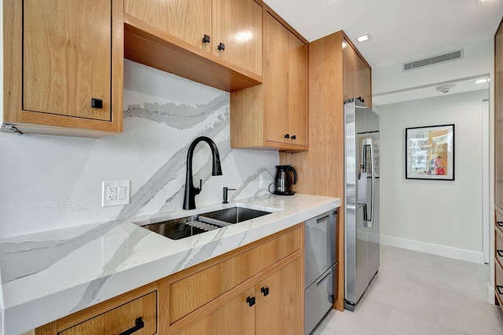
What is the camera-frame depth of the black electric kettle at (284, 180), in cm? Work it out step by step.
Opposite edges: (282, 164), (282, 195)
Physical size across the view ≈ 31.1 cm
Size in pixels = 195 - 164 = 31 px
Focal length ≈ 230 px
Depth = focal length * physical size / size in pixels = 230 * 31.1 / 31 = 230.7 cm
